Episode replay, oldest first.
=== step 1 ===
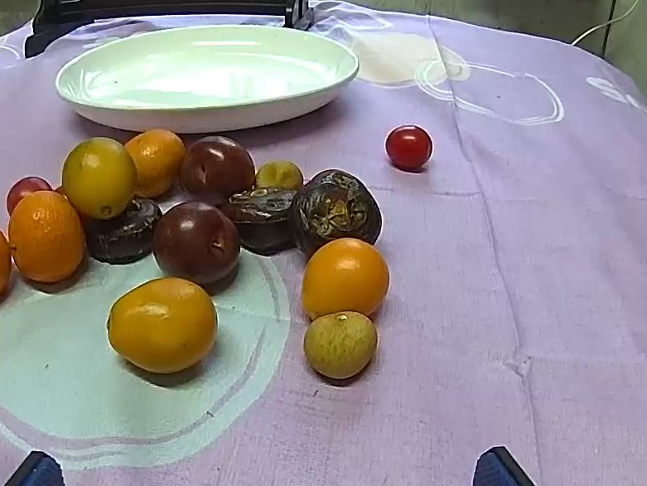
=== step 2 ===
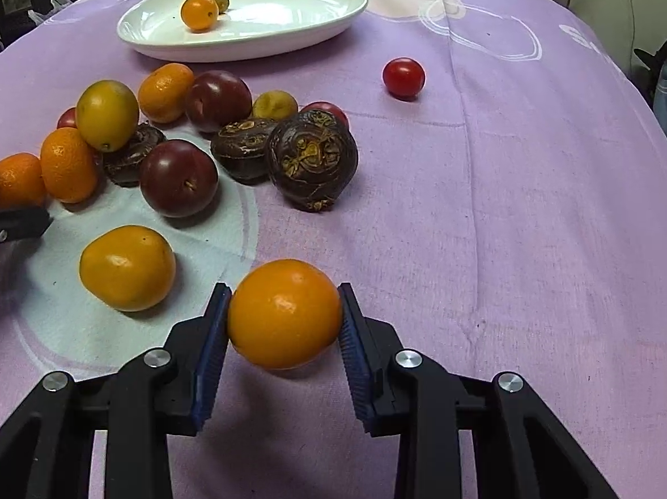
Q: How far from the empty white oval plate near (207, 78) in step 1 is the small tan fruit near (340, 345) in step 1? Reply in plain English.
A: Around 0.341 meters, point to point.
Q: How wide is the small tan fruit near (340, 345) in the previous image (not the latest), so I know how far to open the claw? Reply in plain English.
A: My estimate is 0.028 meters.
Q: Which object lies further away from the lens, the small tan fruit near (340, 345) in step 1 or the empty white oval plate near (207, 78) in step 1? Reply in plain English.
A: The empty white oval plate is further.
